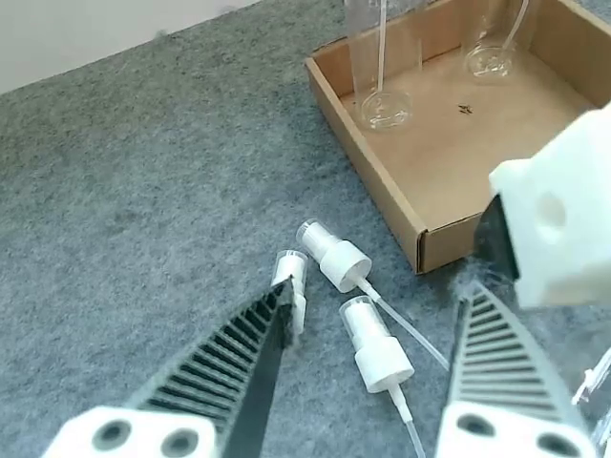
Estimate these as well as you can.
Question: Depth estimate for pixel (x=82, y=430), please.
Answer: Roughly 7.2 cm.

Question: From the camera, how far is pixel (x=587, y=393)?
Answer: Its depth is about 18.5 cm.

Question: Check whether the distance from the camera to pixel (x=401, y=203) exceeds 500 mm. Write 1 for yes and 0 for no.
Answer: 0

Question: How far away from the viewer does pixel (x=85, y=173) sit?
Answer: That's 33.5 cm.

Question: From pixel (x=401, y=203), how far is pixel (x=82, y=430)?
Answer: It comes to 16.9 cm.

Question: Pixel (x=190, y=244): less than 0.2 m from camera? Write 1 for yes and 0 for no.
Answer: 0

